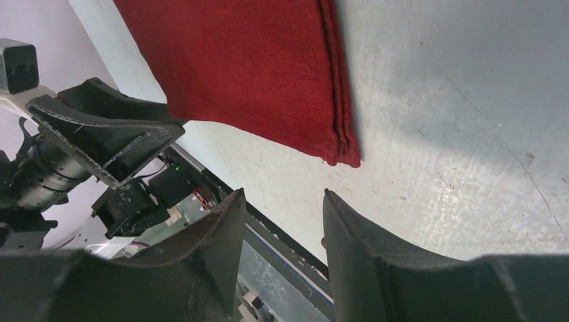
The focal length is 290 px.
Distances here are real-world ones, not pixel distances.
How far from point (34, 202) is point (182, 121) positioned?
0.588 feet

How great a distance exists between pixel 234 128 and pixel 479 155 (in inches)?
8.38

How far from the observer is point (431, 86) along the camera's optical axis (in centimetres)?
11.9

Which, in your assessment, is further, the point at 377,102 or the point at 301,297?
the point at 301,297

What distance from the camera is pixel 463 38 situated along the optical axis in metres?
0.100

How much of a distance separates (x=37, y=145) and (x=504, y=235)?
1.292ft

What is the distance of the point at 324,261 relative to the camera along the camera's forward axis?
12.26 inches

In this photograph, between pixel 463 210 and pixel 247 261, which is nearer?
pixel 463 210

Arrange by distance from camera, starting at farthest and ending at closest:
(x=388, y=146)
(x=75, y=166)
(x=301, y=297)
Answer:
(x=301, y=297)
(x=75, y=166)
(x=388, y=146)

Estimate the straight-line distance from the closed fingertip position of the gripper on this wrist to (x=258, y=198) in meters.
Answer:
0.207

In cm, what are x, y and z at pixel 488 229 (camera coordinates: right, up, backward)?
(9.7, -3.3, -13.8)

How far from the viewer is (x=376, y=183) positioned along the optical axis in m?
0.178

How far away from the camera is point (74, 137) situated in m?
0.257

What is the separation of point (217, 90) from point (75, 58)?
20.58 inches

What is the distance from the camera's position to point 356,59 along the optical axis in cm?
13.7

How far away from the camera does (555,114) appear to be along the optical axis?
3.70 inches

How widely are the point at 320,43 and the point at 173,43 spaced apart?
0.173 meters

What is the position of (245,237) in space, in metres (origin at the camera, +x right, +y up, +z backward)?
(-0.069, -0.128, -0.488)

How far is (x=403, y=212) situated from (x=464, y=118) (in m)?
0.077

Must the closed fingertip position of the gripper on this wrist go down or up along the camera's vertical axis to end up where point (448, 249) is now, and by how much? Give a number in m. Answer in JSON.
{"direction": "down", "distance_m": 0.034}

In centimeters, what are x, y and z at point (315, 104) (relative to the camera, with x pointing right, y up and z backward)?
(1.6, 3.3, -16.7)

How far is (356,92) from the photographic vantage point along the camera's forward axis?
149 mm

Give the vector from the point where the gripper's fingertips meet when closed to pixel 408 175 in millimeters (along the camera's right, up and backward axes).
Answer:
(67, 9, -6)

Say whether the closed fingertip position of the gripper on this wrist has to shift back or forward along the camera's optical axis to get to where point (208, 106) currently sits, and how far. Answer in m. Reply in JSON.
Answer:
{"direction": "forward", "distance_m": 0.126}

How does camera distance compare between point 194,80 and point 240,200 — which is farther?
point 194,80

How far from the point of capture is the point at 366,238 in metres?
0.086

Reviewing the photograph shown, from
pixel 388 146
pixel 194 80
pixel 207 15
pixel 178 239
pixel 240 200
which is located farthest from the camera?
pixel 194 80
